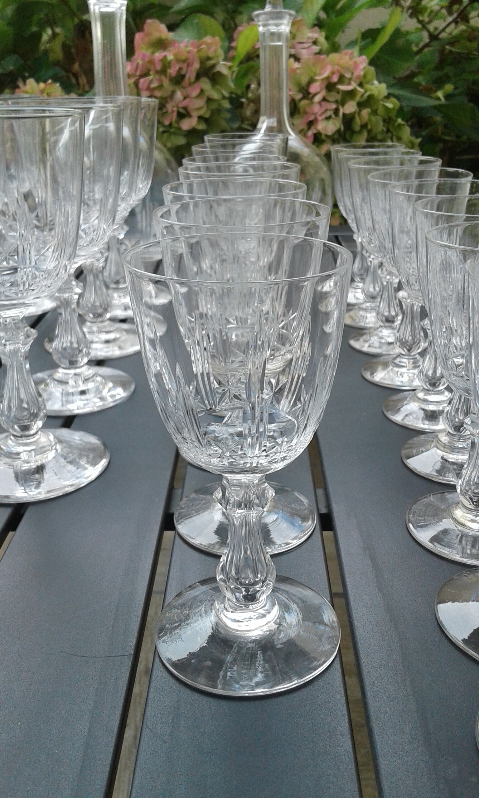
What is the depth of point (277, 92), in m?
0.689
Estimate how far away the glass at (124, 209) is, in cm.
58.1
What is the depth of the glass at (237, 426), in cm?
22.4
